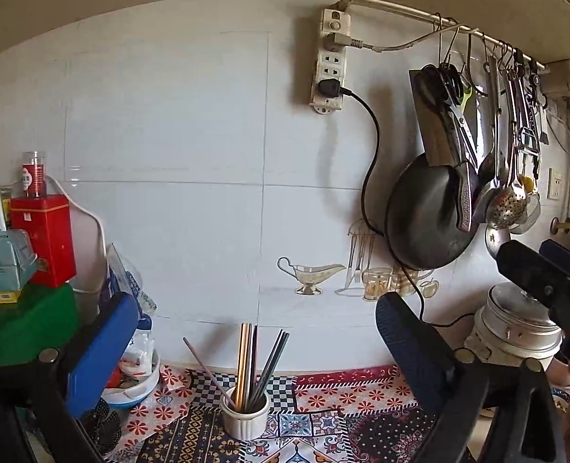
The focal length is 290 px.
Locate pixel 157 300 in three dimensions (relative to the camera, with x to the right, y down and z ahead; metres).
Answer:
(-0.270, 0.152, 0.559)

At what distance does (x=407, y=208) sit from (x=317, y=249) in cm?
18.6

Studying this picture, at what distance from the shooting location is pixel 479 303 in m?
0.613

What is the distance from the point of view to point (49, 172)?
0.471m

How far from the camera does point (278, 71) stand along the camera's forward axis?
0.459 metres

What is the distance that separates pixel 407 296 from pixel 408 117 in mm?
374

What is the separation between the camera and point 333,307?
1.909 ft

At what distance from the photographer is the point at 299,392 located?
598mm

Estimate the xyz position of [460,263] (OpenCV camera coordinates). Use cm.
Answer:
(41.4, 8.1, 57.9)

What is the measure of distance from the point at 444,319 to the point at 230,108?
677 millimetres

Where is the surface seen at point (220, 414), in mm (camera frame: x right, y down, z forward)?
(-127, 392, 510)

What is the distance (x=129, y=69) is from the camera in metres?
0.435

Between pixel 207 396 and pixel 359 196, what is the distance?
0.540 metres

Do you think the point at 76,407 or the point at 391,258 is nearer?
the point at 76,407

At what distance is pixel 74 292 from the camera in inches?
20.99

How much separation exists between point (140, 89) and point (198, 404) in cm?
66.8

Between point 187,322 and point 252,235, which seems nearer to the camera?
point 252,235

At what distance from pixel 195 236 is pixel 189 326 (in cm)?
20.8

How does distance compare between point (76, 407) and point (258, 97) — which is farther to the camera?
point (258, 97)

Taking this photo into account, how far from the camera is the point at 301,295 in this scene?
0.570 meters

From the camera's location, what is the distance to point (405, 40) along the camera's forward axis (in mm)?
445
